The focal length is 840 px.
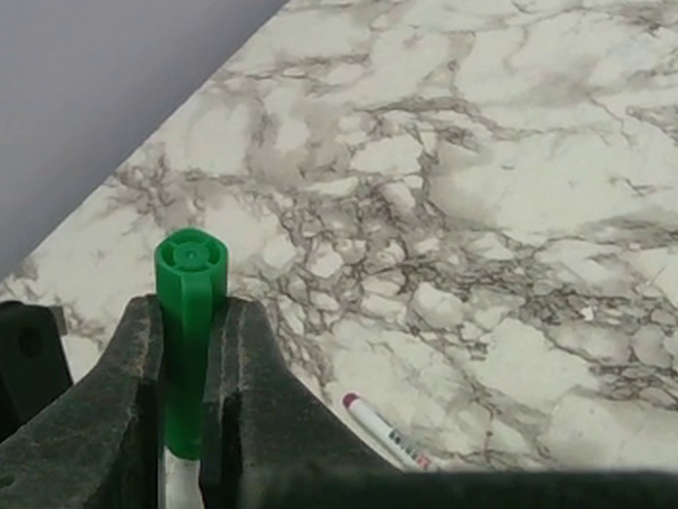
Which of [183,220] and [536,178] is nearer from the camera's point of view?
[536,178]

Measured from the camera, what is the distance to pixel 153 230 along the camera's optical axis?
2.155 ft

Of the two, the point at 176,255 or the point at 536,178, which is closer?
the point at 176,255

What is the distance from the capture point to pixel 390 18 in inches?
28.21

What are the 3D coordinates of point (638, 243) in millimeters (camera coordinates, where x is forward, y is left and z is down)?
(461, -156, -6)

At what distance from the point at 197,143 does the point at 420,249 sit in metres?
0.275

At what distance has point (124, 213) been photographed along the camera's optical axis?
693 mm

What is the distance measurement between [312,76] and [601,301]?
1.151 ft

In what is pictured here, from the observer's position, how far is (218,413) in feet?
0.304

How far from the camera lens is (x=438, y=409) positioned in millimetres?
444

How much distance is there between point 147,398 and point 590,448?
0.337 m

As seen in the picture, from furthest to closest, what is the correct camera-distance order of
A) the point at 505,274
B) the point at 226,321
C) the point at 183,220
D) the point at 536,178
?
the point at 183,220, the point at 536,178, the point at 505,274, the point at 226,321

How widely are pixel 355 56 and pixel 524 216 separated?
25.8 cm

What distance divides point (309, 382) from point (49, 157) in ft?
1.289

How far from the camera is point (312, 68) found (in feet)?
2.351

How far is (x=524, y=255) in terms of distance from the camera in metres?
0.486

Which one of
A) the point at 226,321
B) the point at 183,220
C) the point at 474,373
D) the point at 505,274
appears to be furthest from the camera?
the point at 183,220

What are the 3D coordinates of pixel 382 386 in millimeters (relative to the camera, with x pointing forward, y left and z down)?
(468, -22, 72)

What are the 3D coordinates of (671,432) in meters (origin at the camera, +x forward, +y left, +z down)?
(0.389, -0.144, 0.078)

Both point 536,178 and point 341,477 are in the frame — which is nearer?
point 341,477

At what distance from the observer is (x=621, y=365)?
419mm

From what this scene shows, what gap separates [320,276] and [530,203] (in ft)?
0.449

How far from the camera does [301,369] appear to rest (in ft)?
1.643
